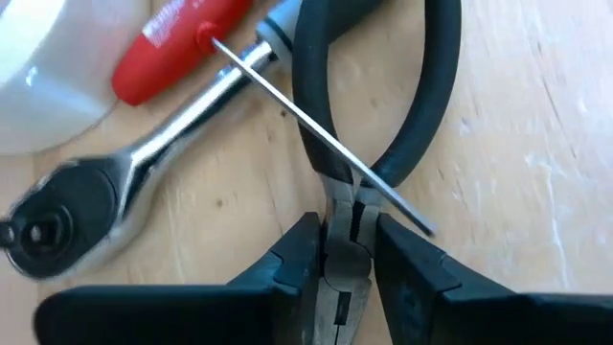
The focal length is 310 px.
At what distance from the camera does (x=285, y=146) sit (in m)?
0.116

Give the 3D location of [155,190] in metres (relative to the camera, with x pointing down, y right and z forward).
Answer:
(0.006, -0.059, 0.119)

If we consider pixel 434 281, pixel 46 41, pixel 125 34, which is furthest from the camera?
pixel 125 34

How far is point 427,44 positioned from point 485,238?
0.068 m

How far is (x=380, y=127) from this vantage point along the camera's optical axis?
0.114 metres

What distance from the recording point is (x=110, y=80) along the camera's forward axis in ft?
0.371

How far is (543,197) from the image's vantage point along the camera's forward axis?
4.14 inches

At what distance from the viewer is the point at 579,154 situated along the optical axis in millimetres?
105

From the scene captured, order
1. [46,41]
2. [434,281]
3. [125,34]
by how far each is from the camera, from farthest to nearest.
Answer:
[125,34] → [46,41] → [434,281]

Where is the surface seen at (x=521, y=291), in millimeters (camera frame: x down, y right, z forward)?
(39, 71, 102)

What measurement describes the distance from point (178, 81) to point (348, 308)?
4.14 inches

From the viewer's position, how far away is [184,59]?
0.109 m

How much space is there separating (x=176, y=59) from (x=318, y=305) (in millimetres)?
96

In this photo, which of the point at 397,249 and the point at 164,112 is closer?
the point at 397,249

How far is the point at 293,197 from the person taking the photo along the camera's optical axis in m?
0.114

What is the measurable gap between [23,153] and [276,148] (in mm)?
103

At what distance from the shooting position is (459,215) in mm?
107

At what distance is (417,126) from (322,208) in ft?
0.139

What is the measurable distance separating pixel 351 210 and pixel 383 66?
0.189ft

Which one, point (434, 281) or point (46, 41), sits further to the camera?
point (46, 41)

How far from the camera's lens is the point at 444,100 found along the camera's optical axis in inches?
3.88

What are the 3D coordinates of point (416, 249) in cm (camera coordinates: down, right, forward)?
(1.8, 2.6, 7.6)

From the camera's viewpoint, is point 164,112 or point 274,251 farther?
point 164,112
